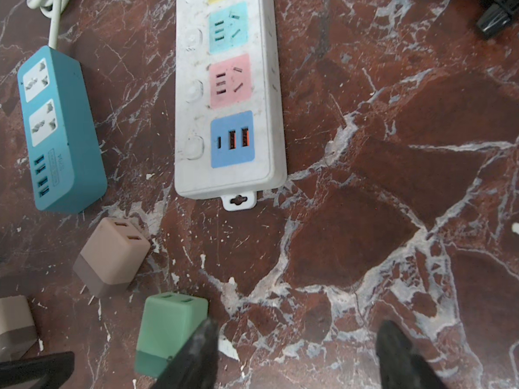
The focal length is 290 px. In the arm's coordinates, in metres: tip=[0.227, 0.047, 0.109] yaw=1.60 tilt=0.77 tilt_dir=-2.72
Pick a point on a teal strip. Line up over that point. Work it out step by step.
Teal strip: at (59, 131)
Spot straight below the gripper: (345, 285)
Error right in the image ≈ -0.248 m
Error up in the image ≈ 0.119 m
Image right, in the arm's axes = (cos(yaw), sin(yaw)) = (cos(1.60), sin(1.60)) = (-0.029, 1.000)
Image up, in the arm's axes = (-sin(yaw), cos(yaw)) = (-1.000, -0.029)
Move = error right × image right + error up × image up = -0.248 × (-0.029, 1.000) + 0.119 × (-1.000, -0.029) = (-0.112, -0.251) m
New position = tip + move = (0.227, 0.047) + (-0.112, -0.251) = (0.115, -0.204) m
Length of the move = √((-0.112)² + (-0.251)²) = 0.275 m
Lined up before moving (within 0.02 m)? 0.275 ≥ 0.02, so no
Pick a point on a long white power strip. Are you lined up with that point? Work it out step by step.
Long white power strip: at (228, 54)
Spot straight below the gripper: (345, 285)
Error right in the image ≈ -0.075 m
Error up in the image ≈ 0.154 m
Image right, in the arm's axes = (cos(yaw), sin(yaw)) = (cos(1.60), sin(1.60)) = (-0.029, 1.000)
Image up, in the arm's axes = (-sin(yaw), cos(yaw)) = (-1.000, -0.029)
Move = error right × image right + error up × image up = -0.075 × (-0.029, 1.000) + 0.154 × (-1.000, -0.029) = (-0.152, -0.079) m
New position = tip + move = (0.227, 0.047) + (-0.152, -0.079) = (0.075, -0.032) m
Length of the move = √((-0.152)² + (-0.079)²) = 0.171 m
Lined up (within 0.02 m)? 0.171 ≥ 0.02, so no
